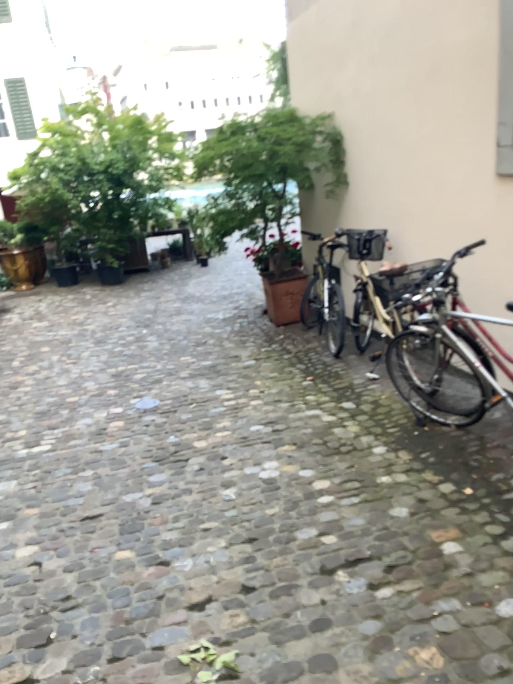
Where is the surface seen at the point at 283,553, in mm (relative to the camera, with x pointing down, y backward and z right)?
(945, -2420, 121)

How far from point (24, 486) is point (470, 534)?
2.42 metres

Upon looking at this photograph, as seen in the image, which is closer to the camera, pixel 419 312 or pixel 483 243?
pixel 419 312

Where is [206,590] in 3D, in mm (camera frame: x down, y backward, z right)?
(1023, -2236, -198)

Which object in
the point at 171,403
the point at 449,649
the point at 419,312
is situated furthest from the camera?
the point at 171,403

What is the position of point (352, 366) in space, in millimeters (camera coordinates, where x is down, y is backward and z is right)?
(274, -4867, 847)

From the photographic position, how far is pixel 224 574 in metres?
2.32

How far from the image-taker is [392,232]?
4.70m

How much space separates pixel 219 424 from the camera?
3.89 m

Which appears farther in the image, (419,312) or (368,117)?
(368,117)

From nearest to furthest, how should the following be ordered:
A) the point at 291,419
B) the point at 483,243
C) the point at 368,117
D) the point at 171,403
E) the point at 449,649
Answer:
the point at 449,649 → the point at 483,243 → the point at 291,419 → the point at 171,403 → the point at 368,117

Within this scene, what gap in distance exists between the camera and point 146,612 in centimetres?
215

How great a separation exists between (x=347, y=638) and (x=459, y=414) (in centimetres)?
196

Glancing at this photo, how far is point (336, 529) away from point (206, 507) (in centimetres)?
69

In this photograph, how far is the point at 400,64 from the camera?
4.12m

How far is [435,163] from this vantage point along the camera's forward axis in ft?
12.7

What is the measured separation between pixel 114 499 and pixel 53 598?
76cm

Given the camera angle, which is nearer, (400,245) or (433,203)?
(433,203)

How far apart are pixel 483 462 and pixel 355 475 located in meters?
0.68

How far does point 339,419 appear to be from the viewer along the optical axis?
3.80 meters

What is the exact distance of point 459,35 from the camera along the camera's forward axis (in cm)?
344

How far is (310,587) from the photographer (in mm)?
2195

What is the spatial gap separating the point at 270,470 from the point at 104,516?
3.04 feet
